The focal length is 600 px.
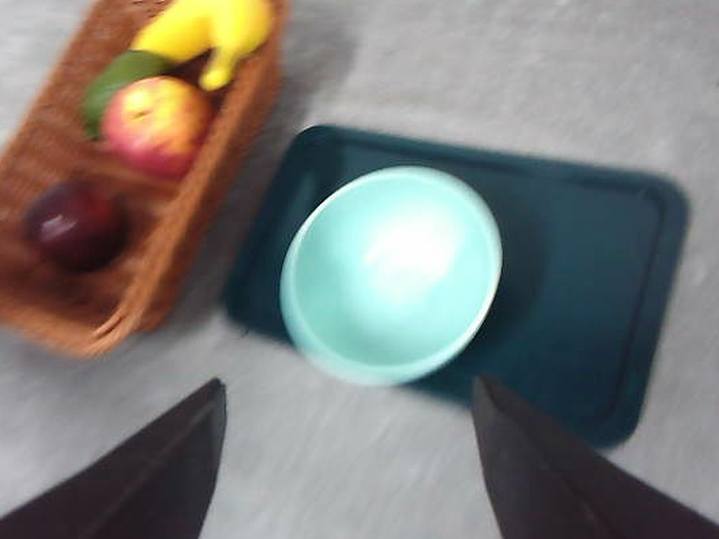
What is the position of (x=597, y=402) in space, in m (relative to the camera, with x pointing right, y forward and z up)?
(0.125, 0.326, -0.070)

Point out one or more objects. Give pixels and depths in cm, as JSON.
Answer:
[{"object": "green fruit", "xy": [118, 77], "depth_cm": 44.8}, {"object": "dark maroon plum", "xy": [77, 227], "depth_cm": 42.1}, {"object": "dark tray", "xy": [612, 295], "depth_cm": 34.4}, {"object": "yellow banana", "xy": [204, 24], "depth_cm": 43.4}, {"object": "teal bowl", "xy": [391, 272], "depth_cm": 38.8}, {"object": "brown wicker basket", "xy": [15, 175], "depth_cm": 47.1}]

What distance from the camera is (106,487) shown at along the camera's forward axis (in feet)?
0.268

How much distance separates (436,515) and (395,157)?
0.231 m

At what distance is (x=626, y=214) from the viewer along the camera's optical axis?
35.9cm

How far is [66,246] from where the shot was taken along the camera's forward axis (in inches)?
16.70

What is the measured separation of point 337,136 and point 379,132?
3.2 centimetres

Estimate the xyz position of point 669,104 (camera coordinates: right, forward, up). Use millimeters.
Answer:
(193, 381, 103)

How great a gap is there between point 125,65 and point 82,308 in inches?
7.30

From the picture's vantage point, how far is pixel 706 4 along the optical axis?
1.307ft

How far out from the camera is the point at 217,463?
116mm

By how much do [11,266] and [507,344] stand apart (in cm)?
37.9

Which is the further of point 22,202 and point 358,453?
point 22,202

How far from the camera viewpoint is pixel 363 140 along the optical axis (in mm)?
435

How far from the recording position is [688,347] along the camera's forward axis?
326 mm

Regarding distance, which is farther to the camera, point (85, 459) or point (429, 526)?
point (85, 459)

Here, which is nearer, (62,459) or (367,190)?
(367,190)

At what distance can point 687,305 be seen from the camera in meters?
0.334
